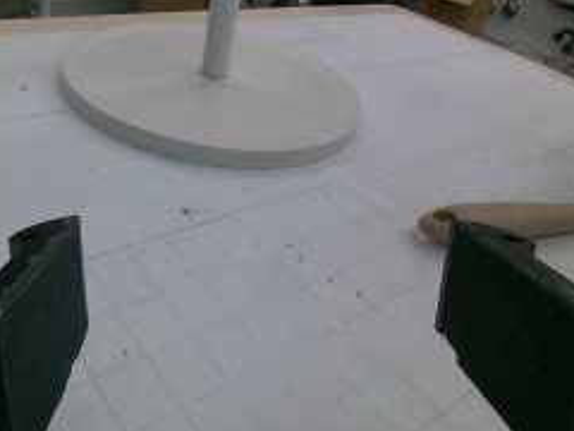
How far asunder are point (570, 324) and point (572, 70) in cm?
364.3

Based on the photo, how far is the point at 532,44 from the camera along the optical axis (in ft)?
11.809

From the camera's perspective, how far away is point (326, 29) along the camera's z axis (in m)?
0.556

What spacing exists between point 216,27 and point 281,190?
0.129 meters

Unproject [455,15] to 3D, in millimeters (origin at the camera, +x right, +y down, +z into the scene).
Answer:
(863, -1044, 2874)

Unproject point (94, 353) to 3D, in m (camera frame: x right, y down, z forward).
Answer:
(-0.067, 0.048, 0.173)

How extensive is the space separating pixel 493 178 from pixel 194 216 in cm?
20.8

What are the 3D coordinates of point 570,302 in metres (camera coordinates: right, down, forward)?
(0.038, 0.012, 0.076)

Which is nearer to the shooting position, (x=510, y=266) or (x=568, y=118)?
(x=510, y=266)

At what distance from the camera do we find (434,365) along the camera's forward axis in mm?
211

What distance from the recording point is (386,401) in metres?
0.191

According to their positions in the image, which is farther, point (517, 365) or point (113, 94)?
point (113, 94)

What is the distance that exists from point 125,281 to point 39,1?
1984 millimetres

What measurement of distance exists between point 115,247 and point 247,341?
0.071 metres

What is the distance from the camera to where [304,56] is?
436 millimetres

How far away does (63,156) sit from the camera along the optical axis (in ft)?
0.861

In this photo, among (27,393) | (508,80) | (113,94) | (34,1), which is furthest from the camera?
(34,1)

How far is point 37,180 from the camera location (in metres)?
0.241

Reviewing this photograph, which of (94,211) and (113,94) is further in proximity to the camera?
(113,94)

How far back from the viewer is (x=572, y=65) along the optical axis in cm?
335.1

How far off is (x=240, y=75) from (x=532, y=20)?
4.473 m

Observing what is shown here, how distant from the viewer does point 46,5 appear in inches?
71.18

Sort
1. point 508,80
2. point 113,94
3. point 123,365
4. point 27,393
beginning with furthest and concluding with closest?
point 508,80, point 113,94, point 123,365, point 27,393
